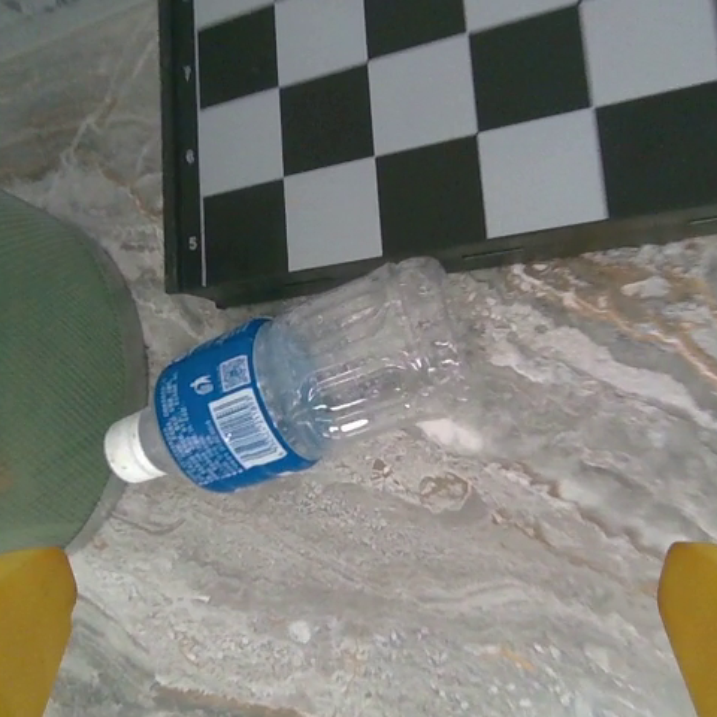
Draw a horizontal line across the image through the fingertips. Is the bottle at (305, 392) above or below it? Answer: above
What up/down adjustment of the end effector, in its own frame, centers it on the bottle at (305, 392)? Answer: down by 0.029 m
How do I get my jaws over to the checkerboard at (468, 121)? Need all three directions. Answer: right by 0.038 m / up by 0.058 m / forward by 0.164 m
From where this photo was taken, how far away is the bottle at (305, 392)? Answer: roughly 0.209 m
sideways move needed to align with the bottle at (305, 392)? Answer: left by 0.020 m
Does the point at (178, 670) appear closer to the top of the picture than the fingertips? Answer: no
